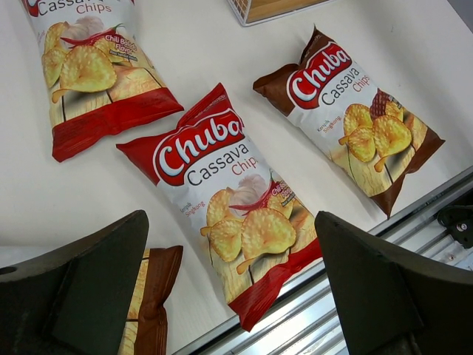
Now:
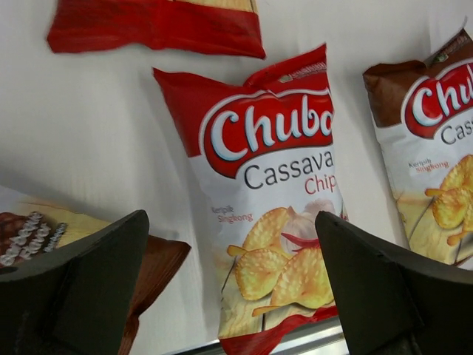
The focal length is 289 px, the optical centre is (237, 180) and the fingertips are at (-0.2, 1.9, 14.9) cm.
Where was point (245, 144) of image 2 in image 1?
[181, 161]
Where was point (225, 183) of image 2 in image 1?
[180, 190]
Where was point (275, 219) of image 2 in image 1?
[220, 199]
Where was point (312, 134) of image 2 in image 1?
[224, 138]
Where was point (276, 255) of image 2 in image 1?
[231, 222]
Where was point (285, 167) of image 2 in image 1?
[213, 164]
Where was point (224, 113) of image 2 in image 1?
[162, 149]
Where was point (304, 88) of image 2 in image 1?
[211, 114]
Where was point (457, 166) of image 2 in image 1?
[346, 115]
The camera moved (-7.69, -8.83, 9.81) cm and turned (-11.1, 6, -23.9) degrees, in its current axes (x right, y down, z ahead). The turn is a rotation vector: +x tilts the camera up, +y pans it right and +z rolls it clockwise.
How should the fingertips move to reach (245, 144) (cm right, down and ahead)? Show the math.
In image 1: (181, 161)
Lens distortion: small
With the camera's turn undone = (181, 161) rotated by (11.1, -6, 23.9) degrees = (172, 74)
Parallax in x = 172 - 245 = -73 px
Pixels from centre = 172 - 237 = -65 px
Depth = (focal length * move right - pixels from centre * move ahead) / parallax = (289 * (-7.69) - (-65) * 9.81) / (-73) = (-2222.41 - (-637.65)) / (-73) = -1584.76 / (-73) = 21.7 cm
Right of the camera = (x - centre x) * depth / focal length = (245 - 237) * 21.7 / 289 = 0.6 cm
Down from the camera = (y - centre y) * depth / focal length = (144 - 180) * 21.7 / 289 = -2.7 cm
Offset = (right, down, depth) - fingertips = (0.6, -2.7, 21.7) - (-0.2, 1.9, 14.9) = (0.8, -4.6, 6.8) cm
Is that point where the fingertips would close? no
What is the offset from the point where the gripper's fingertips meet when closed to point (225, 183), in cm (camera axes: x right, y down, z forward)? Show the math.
In image 1: (180, 190)
Lens distortion: small
With the camera's turn undone = (180, 190) rotated by (11.1, -6, 23.9) degrees = (160, 103)
Parallax in y = 103 - 183 = -80 px
Pixels from centre = 103 - 180 = -77 px
Depth = (focal length * move down - pixels from centre * move ahead) / parallax = (289 * (-8.83) - (-77) * 9.81) / (-80) = (-2551.87 - (-755.37)) / (-80) = -1796.5 / (-80) = 22.5 cm
Right of the camera = (x - centre x) * depth / focal length = (225 - 237) * 22.5 / 289 = -0.9 cm
Down from the camera = (y - centre y) * depth / focal length = (183 - 180) * 22.5 / 289 = 0.2 cm
Offset = (right, down, depth) - fingertips = (-0.9, 0.2, 22.5) - (-0.2, 1.9, 14.9) = (-0.7, -1.7, 7.6) cm
Is that point where the fingertips would close? no
